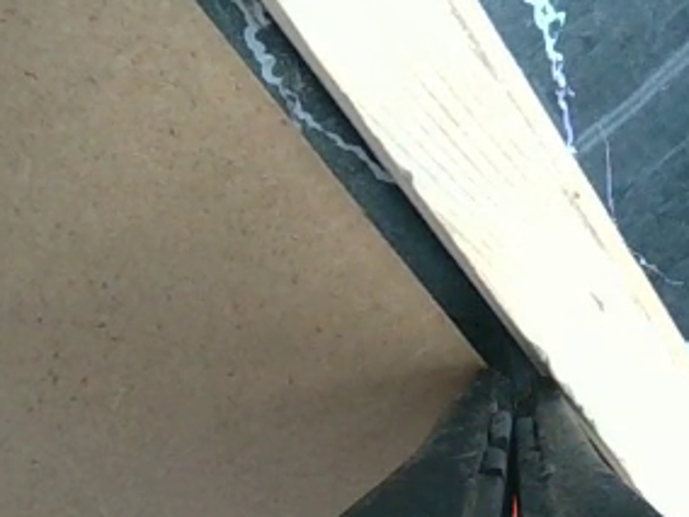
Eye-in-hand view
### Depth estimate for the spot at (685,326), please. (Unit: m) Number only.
0.159

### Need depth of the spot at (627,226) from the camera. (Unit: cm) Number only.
14.7

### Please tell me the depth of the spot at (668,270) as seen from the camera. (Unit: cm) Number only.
15.3

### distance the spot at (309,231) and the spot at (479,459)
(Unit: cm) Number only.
3.7

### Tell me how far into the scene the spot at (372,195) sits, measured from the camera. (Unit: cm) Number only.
13.0

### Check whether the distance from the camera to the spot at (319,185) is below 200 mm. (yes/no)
yes

